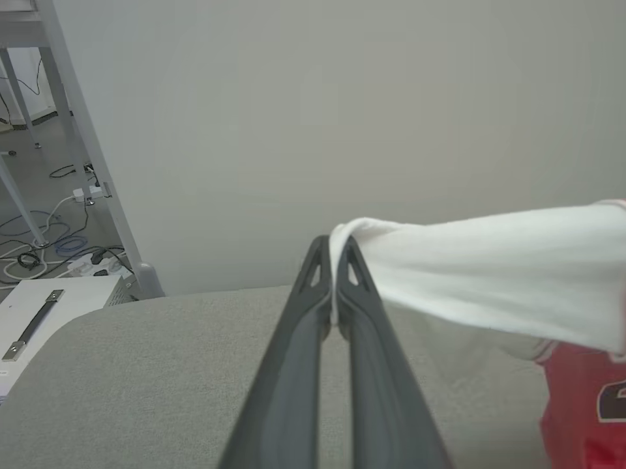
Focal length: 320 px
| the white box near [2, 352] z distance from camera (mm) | 656 |
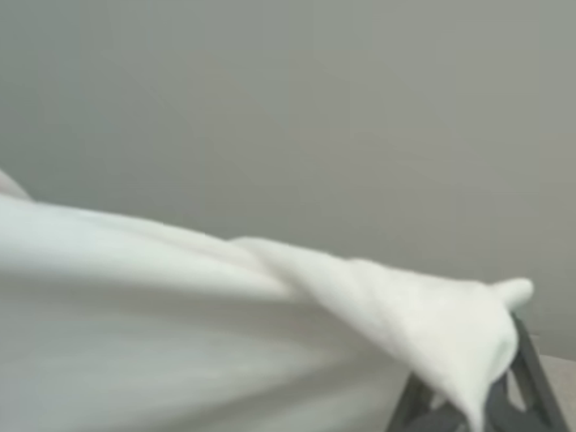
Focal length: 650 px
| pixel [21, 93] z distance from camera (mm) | 733 |
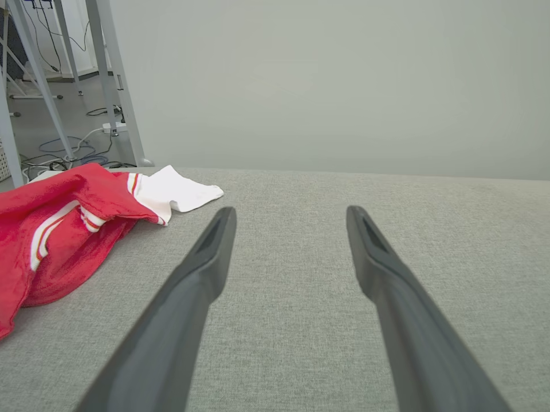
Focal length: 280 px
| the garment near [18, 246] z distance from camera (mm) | 241 |
